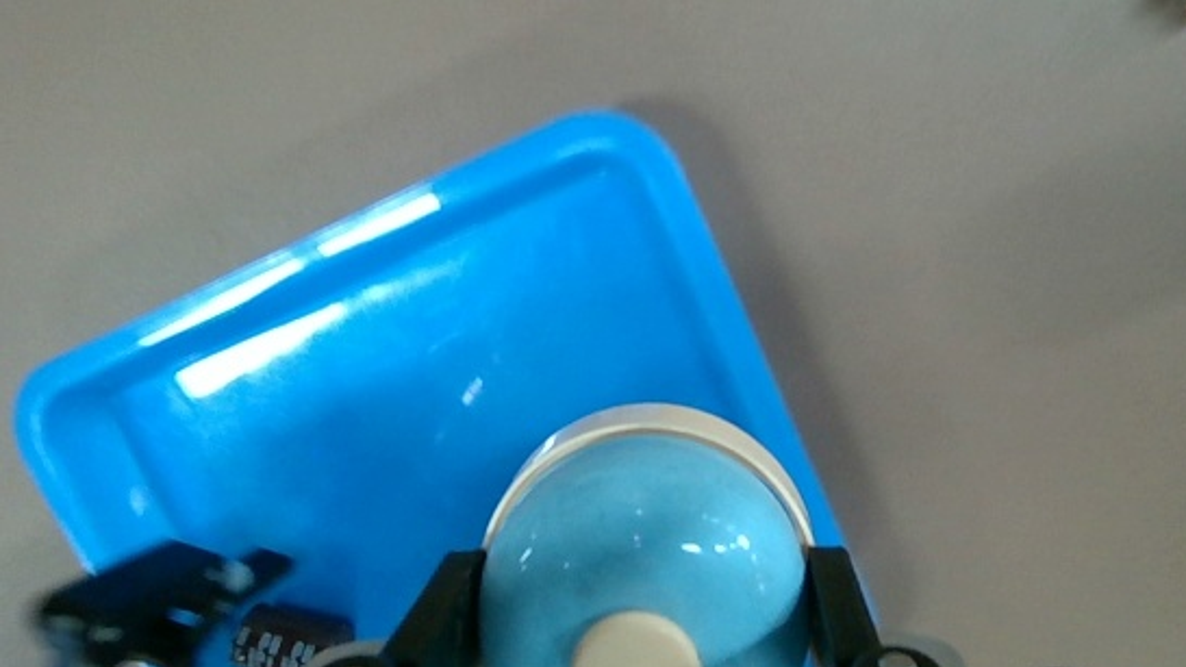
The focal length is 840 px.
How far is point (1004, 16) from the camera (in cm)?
31.9
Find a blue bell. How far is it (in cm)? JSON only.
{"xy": [639, 594], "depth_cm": 13.0}
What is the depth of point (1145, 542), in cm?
35.0
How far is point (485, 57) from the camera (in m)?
0.346
